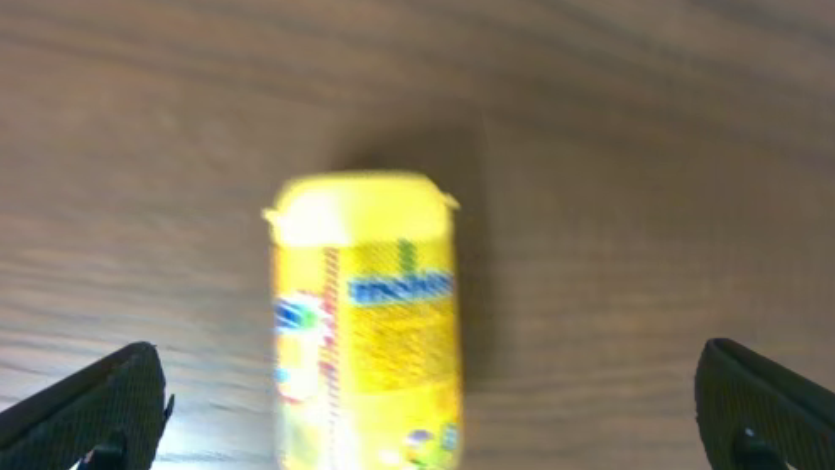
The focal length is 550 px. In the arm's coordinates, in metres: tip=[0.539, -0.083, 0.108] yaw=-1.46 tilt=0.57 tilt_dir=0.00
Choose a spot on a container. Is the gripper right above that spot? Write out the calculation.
Container: at (364, 264)
Going straight down, the gripper lands at: (406, 337)
Offset right in the picture ≈ -0.012 m
Offset up in the picture ≈ 0.020 m
Picture right, in the arm's axes = (cos(yaw), sin(yaw)) = (cos(-1.46), sin(-1.46)) = (0.111, -0.994)
Picture up, in the arm's axes = (-sin(yaw), cos(yaw)) = (0.994, 0.111)
Move = offset right · picture right + offset up · picture up = -0.012 · (0.111, -0.994) + 0.020 · (0.994, 0.111) = (0.019, 0.014) m
New position = tip + move = (0.539, -0.083) + (0.019, 0.014) = (0.558, -0.069) m
Distance to move = √(0.019² + 0.014²) = 0.024 m
Lined up (within 0.02 m)? 0.024 ≥ 0.02, so no
